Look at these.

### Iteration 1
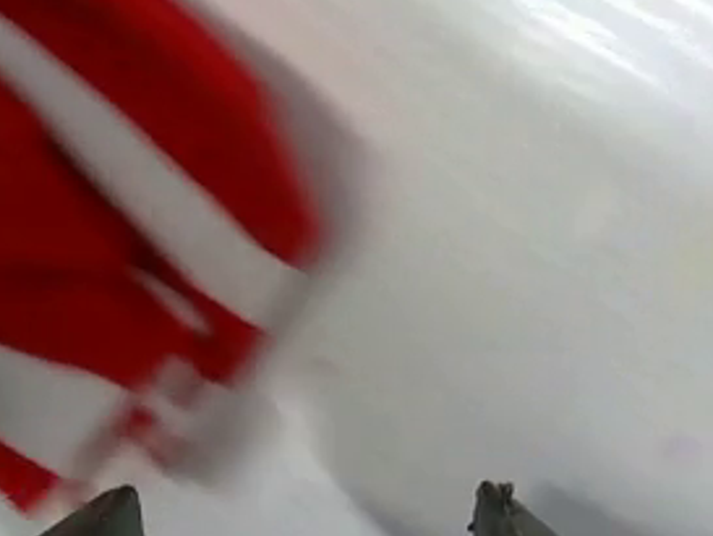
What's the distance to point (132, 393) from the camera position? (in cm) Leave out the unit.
17.6
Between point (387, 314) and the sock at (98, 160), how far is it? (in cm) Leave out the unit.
5.6

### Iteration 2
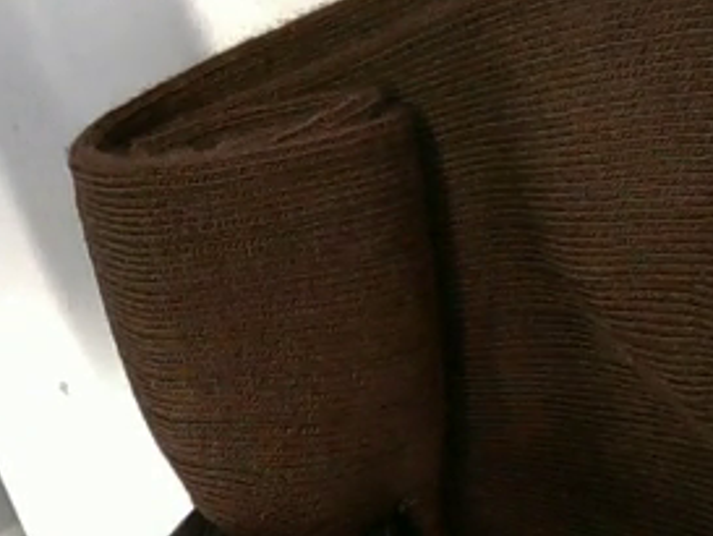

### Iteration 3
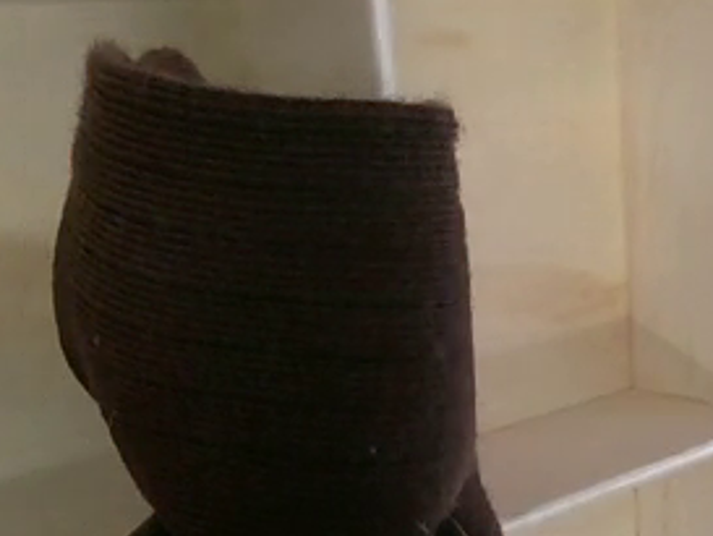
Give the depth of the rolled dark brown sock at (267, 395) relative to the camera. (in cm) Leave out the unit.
10.4
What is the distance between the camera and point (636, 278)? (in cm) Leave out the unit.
27.5
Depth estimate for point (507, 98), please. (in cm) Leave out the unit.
25.1
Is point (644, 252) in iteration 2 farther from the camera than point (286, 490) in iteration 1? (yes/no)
No
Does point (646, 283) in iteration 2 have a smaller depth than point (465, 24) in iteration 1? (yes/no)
Yes
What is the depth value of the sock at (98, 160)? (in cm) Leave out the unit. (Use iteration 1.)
17.4
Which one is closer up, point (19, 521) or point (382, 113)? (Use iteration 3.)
point (382, 113)
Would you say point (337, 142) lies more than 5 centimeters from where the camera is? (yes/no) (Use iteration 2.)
Yes
